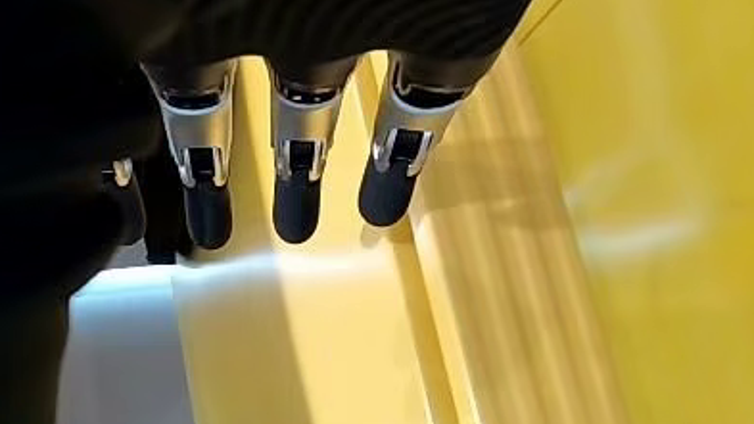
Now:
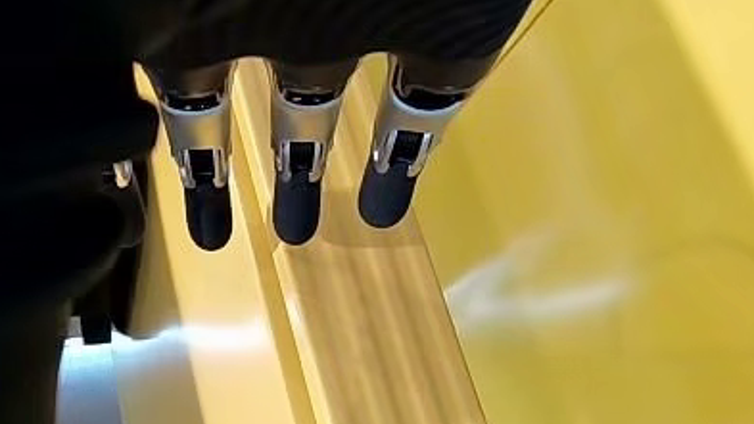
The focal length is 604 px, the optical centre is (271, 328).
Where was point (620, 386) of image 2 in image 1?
[685, 325]
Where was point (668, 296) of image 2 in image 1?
[745, 234]
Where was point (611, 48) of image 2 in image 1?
out of view
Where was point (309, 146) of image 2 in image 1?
on the gripper
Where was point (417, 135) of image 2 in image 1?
on the gripper
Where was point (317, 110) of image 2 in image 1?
on the gripper
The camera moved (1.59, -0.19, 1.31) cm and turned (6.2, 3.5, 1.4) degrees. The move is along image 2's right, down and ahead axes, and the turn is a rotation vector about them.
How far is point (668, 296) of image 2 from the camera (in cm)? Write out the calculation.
In image 1: (745, 234)
Lens distortion: small
Without the rotation = (745, 234) rotated by (-6.2, -3.5, -1.4) degrees = (682, 292)
Disparity in x = 682 − 668 = 14 px
Pixels from centre = 682 − 271 = 411 px
Depth = (focal length × move right − pixels from centre × move ahead) ÷ disparity = (604 × 1.59 − 411 × 1.31) ÷ 14 = (960.36 − 538.41) ÷ 14 = 421.95 ÷ 14 = 30.1 cm
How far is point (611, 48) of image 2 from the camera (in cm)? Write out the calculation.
In image 1: out of view, so can't triangulate
Estimated depth ≈ 33.0 cm
